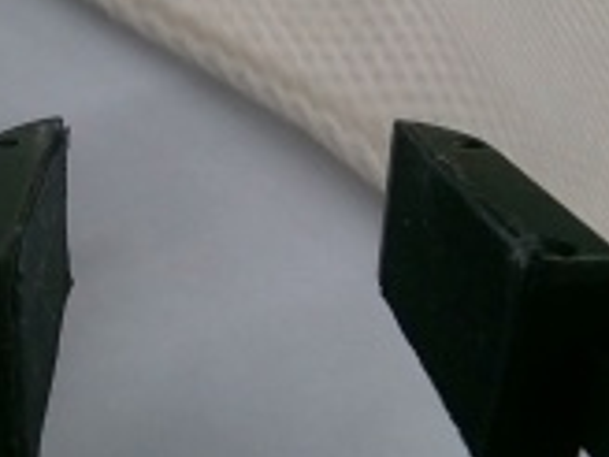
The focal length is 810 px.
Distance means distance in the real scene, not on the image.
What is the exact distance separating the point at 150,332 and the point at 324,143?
2.35 inches

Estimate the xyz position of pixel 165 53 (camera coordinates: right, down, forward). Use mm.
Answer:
(-31, -39, 175)

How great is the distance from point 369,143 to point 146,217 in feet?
0.17

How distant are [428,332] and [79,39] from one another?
0.341ft

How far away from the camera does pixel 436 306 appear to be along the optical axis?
0.10 metres

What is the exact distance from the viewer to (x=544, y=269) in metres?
0.08

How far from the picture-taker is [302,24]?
0.606 feet

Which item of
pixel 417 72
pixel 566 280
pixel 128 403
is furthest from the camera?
pixel 417 72

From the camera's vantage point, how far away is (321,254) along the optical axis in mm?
178

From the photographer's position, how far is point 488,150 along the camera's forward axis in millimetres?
103

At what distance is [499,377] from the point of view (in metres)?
0.09

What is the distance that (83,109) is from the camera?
160 mm

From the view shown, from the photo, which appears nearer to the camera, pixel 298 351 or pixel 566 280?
pixel 566 280

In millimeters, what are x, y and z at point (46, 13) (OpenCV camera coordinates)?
(-55, -46, 163)

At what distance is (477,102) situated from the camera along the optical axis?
7.97 inches

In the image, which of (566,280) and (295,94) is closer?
(566,280)

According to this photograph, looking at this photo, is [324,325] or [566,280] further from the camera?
[324,325]

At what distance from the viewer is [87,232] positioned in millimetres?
153

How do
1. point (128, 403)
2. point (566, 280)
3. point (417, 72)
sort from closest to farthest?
1. point (566, 280)
2. point (128, 403)
3. point (417, 72)

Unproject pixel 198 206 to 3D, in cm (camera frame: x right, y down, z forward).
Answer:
(-2.2, -0.5, 16.7)

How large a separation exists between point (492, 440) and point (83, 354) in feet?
0.27
